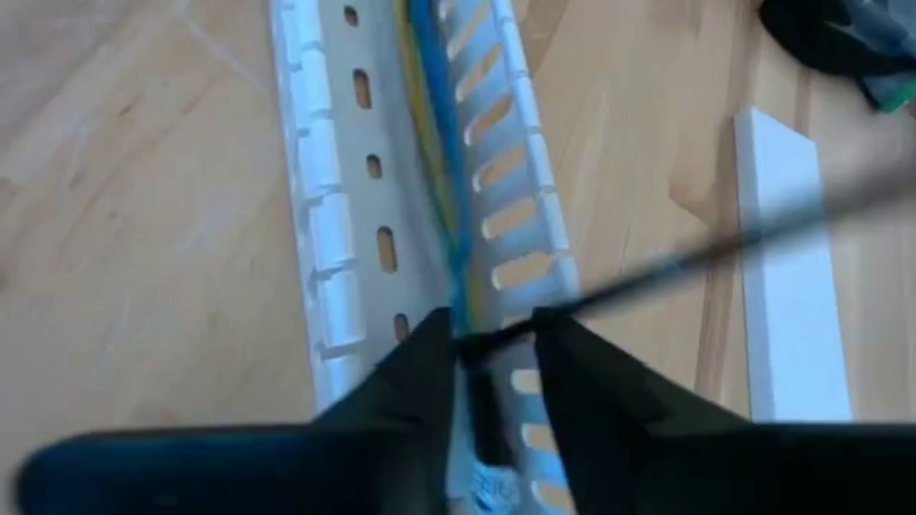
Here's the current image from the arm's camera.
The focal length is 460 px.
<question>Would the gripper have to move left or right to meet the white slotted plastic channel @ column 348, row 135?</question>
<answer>left</answer>
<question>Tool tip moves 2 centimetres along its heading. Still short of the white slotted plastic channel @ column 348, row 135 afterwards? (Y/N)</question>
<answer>Y</answer>
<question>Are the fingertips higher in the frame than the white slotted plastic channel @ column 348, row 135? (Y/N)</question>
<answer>N</answer>
